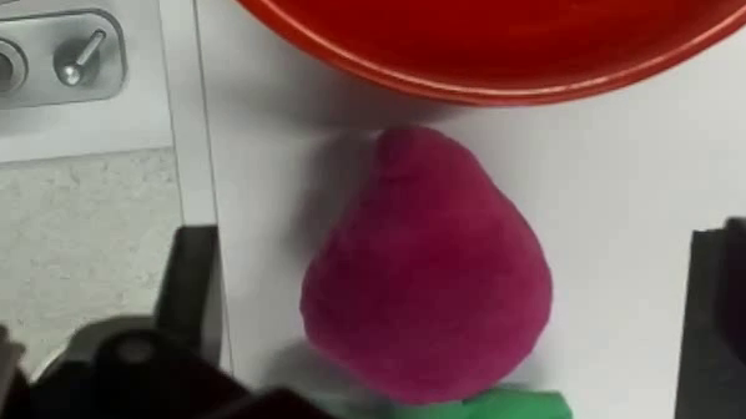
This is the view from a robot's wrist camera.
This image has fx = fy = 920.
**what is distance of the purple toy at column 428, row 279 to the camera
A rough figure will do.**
Roughly 21 centimetres

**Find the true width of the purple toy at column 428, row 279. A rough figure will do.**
Roughly 6 centimetres

